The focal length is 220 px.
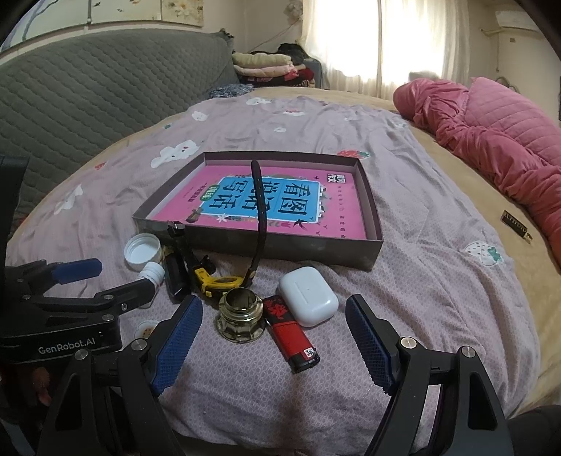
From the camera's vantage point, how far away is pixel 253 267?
202mm

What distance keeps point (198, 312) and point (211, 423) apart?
0.108m

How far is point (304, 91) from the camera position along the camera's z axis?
1356 millimetres

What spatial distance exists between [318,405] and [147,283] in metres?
0.160

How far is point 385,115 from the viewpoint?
78.2 centimetres

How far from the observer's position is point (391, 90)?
216.1 centimetres

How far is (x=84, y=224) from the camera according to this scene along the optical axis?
28.8 centimetres

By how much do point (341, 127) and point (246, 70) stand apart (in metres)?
1.524

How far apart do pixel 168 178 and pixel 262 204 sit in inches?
11.56

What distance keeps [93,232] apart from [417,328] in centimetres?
46.4

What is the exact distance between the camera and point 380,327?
0.267 ft

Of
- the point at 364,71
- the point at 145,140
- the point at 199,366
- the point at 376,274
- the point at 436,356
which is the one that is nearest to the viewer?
the point at 436,356

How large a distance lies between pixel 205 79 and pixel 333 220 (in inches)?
58.05

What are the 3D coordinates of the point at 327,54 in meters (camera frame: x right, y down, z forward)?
(0.583, -2.150, 2.126)

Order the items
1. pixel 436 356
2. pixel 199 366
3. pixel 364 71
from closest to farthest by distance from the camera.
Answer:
pixel 436 356
pixel 199 366
pixel 364 71

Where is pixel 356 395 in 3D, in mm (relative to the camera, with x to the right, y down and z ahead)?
(60, 127, 130)

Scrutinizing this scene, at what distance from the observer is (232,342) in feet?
0.554

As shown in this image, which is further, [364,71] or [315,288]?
[364,71]

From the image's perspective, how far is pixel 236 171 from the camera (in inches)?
15.94

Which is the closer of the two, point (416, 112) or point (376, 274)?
point (376, 274)

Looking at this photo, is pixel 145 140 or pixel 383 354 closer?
pixel 383 354

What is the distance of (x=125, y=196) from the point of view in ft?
1.192

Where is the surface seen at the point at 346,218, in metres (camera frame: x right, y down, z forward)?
(0.086, -0.013, 0.284)
